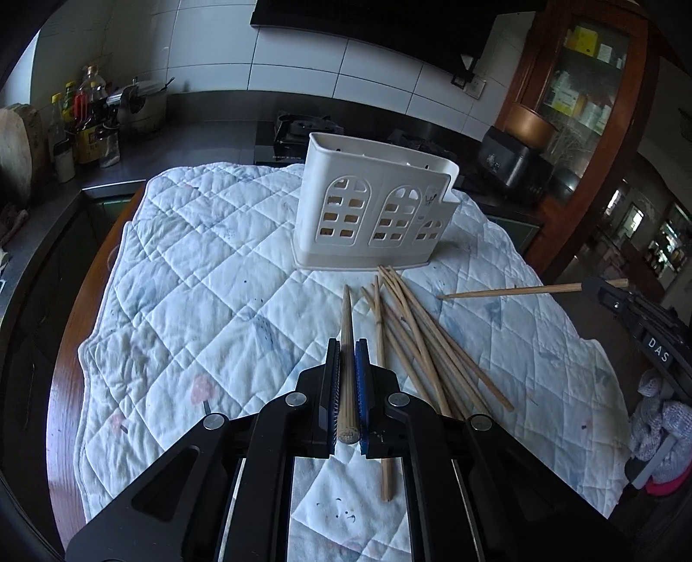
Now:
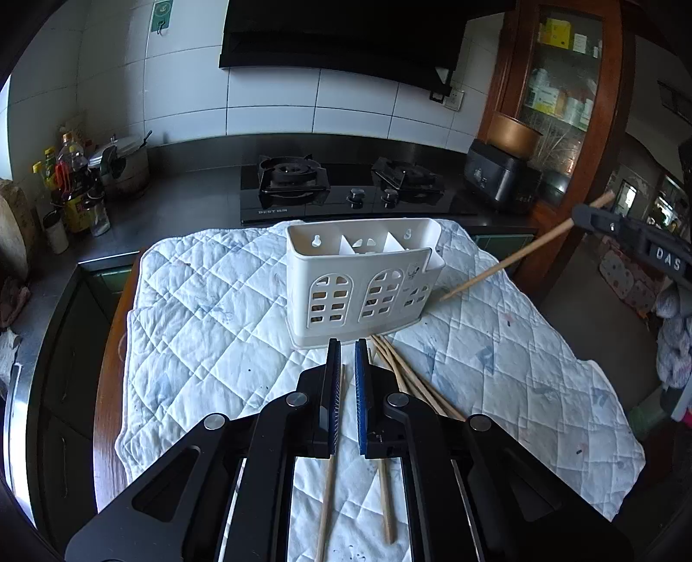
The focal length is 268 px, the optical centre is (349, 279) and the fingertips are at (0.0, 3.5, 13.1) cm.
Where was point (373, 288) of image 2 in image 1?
[389, 204]
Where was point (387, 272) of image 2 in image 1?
[405, 189]
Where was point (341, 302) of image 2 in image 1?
[355, 214]
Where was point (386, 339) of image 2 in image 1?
[394, 273]
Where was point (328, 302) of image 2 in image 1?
[341, 212]
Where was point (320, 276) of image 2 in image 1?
[339, 177]
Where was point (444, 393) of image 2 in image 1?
[452, 334]
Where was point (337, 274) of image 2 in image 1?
[356, 178]
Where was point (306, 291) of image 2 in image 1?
[321, 194]
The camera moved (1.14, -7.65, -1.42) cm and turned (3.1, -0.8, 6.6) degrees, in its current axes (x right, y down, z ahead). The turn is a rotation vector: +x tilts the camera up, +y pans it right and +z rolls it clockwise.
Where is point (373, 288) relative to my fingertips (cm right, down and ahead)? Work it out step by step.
Same point in image 1: (389, 204)
Lens distortion: small
Without the rotation = (389, 204) rotated by (-3.1, 0.8, -6.6) degrees = (384, 215)
Shift in y = 215 - 288 = -73 px
Pixels from centre = 215 - 279 = -64 px
Depth = (focal length * move down - pixels from centre * move ahead) / shift = (268 * (-7.65) - (-64) * (-1.42)) / (-73) = (-2050.2 - 90.88) / (-73) = -2141.08 / (-73) = 29.3 cm
Right of the camera = (x - centre x) * depth / focal length = (373 - 349) * 29.3 / 268 = 2.6 cm
Down from the camera = (y - centre y) * depth / focal length = (288 - 279) * 29.3 / 268 = 1.0 cm
Offset = (right, down, depth) - fingertips = (2.6, 1.0, 29.3) - (0.0, 3.5, 13.1) = (2.6, -2.5, 16.2) cm
If I closed now, would that point be between the fingertips? no
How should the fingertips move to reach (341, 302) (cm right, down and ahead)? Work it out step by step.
Same point in image 1: (355, 214)
Lens distortion: small
Without the rotation = (355, 214) rotated by (-3.1, 0.8, -6.6) degrees = (352, 229)
Shift in y = 229 - 302 = -73 px
Pixels from centre = 229 - 279 = -50 px
Depth = (focal length * move down - pixels from centre * move ahead) / shift = (268 * (-7.65) - (-50) * (-1.42)) / (-73) = (-2050.2 - 71) / (-73) = -2121.2 / (-73) = 29.1 cm
Right of the camera = (x - centre x) * depth / focal length = (341 - 349) * 29.1 / 268 = -0.9 cm
Down from the camera = (y - centre y) * depth / focal length = (302 - 279) * 29.1 / 268 = 2.5 cm
Offset = (right, down, depth) - fingertips = (-0.9, 2.5, 29.1) - (0.0, 3.5, 13.1) = (-0.9, -1.0, 16.0) cm
If I closed now, would that point be between the fingertips? no
